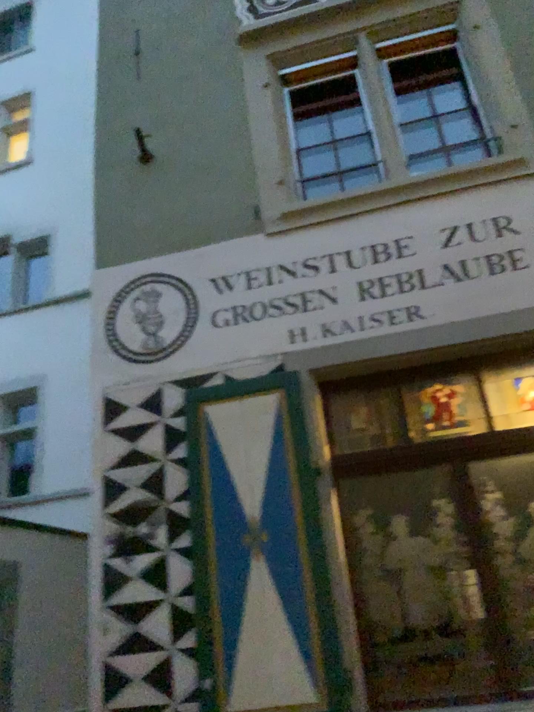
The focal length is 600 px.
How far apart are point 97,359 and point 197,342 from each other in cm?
74

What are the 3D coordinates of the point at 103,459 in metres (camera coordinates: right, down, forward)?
(-1.05, 0.71, 3.87)

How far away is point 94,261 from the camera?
456 centimetres

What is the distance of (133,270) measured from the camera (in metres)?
4.40

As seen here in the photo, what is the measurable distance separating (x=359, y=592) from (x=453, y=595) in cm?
52

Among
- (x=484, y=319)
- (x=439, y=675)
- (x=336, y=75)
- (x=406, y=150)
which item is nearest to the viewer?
(x=439, y=675)

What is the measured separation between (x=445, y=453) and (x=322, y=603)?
1.13 metres

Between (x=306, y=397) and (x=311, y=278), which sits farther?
(x=311, y=278)

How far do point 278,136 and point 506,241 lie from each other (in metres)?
1.90

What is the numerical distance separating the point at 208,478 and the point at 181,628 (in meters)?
0.84

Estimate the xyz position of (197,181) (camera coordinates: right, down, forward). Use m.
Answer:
(-0.52, -1.29, 4.58)

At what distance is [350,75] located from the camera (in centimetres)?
470

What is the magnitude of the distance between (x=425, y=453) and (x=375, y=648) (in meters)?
1.12

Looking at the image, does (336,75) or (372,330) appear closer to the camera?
(372,330)

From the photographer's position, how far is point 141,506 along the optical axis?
369cm

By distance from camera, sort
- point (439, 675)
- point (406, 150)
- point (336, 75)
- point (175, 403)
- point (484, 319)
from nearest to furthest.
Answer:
point (439, 675)
point (484, 319)
point (175, 403)
point (406, 150)
point (336, 75)

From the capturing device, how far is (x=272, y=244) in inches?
165

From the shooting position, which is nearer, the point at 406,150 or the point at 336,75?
the point at 406,150

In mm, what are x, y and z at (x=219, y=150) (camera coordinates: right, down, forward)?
(-358, -1543, 4648)

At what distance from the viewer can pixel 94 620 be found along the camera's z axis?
3549 millimetres

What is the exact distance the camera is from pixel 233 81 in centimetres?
484

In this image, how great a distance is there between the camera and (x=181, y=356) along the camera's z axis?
13.2 ft

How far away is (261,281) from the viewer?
409 cm
